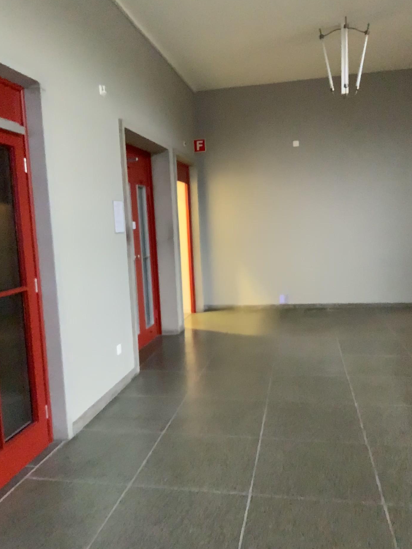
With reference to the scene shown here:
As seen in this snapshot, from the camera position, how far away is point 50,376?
127 inches

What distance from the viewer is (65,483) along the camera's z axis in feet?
8.98

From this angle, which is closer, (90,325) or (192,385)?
(90,325)

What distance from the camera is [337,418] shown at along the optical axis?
11.4 ft

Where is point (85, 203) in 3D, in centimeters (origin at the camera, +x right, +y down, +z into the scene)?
(-95, -57, 377)

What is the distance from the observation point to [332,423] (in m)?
3.39

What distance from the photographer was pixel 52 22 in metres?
3.26

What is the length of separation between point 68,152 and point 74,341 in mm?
1386

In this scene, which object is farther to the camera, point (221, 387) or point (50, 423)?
point (221, 387)

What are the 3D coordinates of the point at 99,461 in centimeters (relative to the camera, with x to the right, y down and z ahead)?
(-67, 116, 298)

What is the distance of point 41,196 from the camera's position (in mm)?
3095

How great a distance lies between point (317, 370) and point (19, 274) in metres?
2.85

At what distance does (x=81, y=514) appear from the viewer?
2446 mm

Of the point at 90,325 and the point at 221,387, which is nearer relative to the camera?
the point at 90,325

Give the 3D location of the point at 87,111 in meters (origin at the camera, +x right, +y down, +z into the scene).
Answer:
(-0.95, -1.31, 3.82)

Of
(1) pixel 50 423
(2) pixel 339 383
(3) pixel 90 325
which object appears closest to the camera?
(1) pixel 50 423

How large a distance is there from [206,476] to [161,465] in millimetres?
305

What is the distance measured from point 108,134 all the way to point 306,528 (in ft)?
11.3

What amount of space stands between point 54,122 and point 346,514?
116 inches

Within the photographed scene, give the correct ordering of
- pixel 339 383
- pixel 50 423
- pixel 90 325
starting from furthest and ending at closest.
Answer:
pixel 339 383 → pixel 90 325 → pixel 50 423

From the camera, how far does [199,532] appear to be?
7.46 feet

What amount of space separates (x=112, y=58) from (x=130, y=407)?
313cm

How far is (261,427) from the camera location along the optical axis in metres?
3.37
